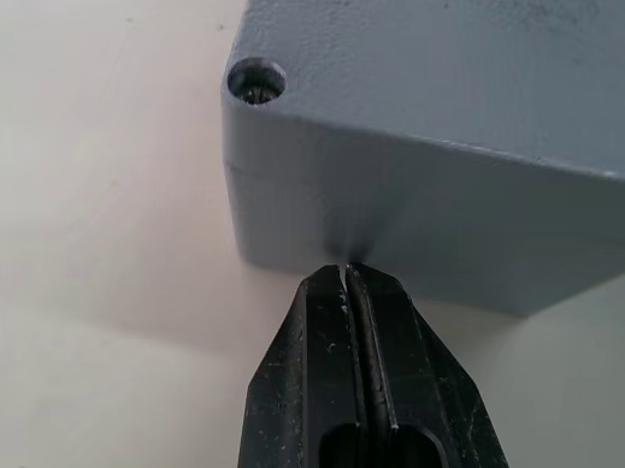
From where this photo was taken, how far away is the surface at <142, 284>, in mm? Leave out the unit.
105

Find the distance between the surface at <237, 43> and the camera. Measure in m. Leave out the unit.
0.064

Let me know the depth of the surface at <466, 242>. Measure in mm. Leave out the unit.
81

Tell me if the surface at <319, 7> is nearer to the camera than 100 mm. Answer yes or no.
Yes.

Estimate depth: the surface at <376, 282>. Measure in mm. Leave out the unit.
74

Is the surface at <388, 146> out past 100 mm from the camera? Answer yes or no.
No.

